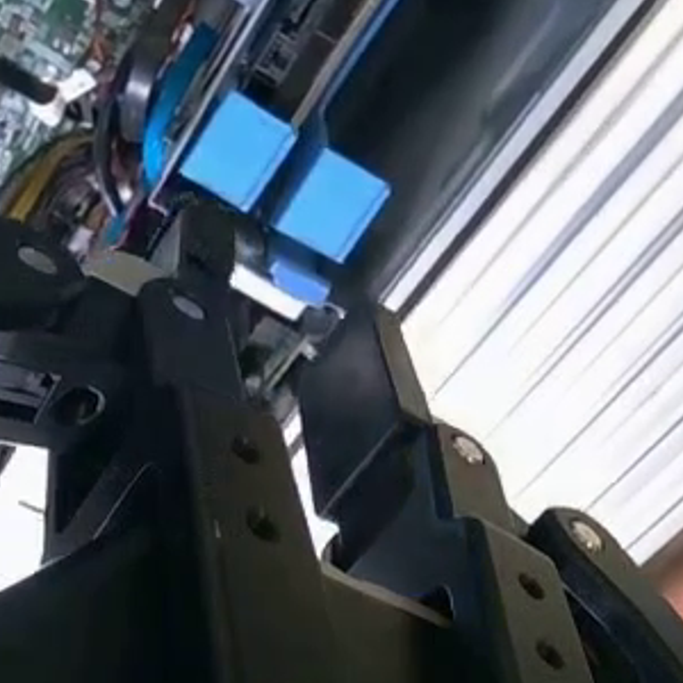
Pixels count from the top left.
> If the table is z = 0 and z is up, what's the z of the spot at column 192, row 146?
142 mm
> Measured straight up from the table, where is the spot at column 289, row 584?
317 mm
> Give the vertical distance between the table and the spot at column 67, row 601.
319 mm
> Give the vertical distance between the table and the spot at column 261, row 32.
135 mm
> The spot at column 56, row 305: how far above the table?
281 mm
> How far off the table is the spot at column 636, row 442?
0 mm
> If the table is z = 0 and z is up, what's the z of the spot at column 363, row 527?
281 mm
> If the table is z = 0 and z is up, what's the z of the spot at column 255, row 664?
327 mm
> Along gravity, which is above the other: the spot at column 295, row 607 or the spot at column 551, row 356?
the spot at column 295, row 607
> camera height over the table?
372 mm
